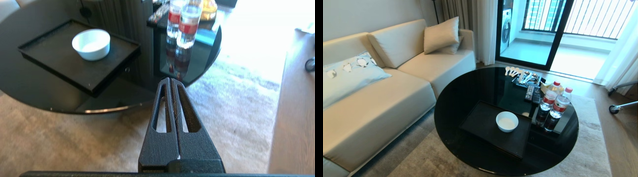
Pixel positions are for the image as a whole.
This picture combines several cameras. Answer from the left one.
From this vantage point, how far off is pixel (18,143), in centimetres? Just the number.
79.3
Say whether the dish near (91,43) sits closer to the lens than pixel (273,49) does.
Yes
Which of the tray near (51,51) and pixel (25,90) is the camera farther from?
tray near (51,51)
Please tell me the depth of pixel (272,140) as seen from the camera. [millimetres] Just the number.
821
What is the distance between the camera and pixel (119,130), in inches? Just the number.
32.7
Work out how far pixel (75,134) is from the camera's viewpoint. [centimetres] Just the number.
81.9
